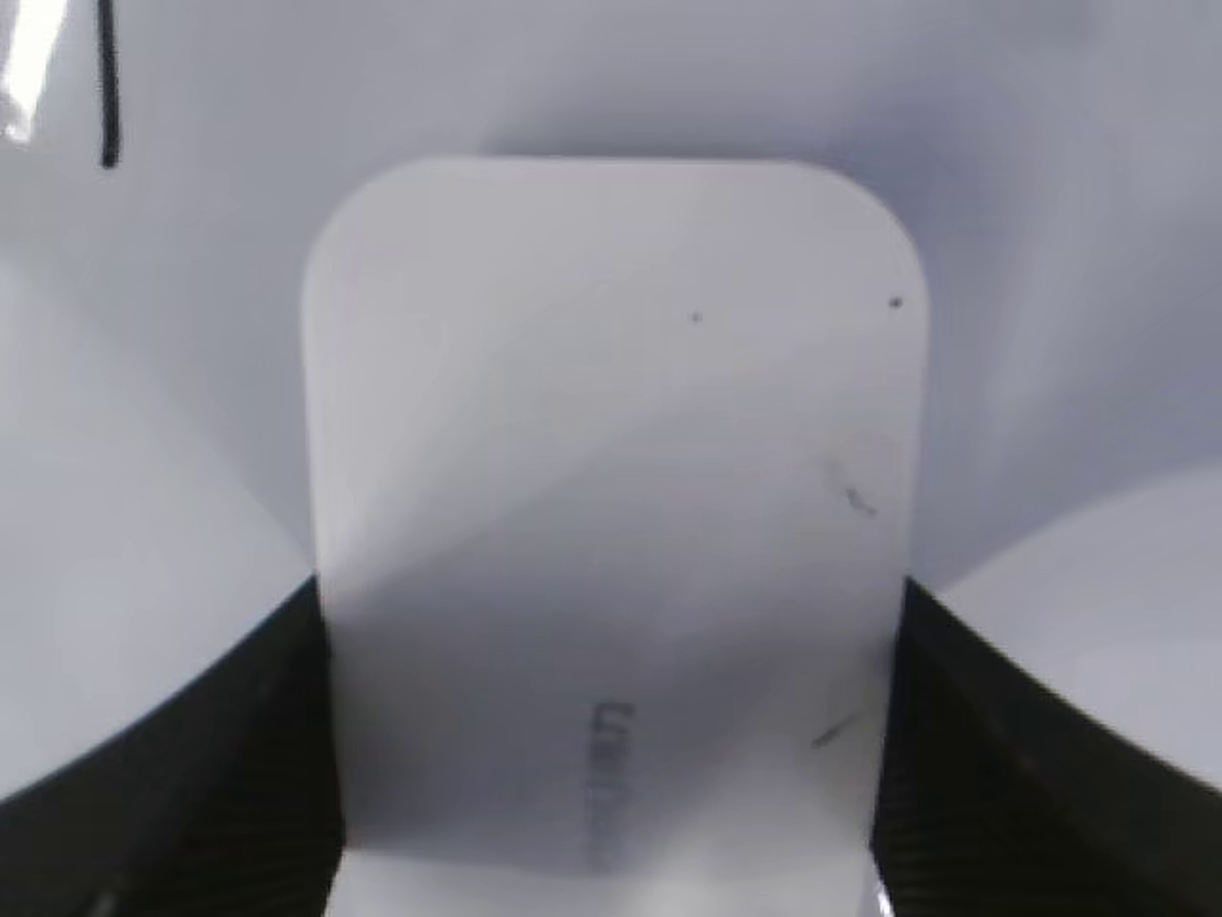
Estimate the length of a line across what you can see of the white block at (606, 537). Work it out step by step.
Real size ≈ 6.2 cm
Edges: (316, 537), (907, 537)
Size in pixels = 907 - 316 = 591 px
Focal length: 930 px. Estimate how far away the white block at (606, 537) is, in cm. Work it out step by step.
Depth = focal length × real size / size in pixels = 930 × 6.2 / 591 = 9.8 cm
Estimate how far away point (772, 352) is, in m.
0.093
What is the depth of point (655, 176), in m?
0.091
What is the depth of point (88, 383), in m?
0.127
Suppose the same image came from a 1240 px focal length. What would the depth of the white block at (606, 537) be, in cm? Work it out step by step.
Depth = focal length × real size / size in pixels = 1240 × 6.2 / 591 = 13.0 cm
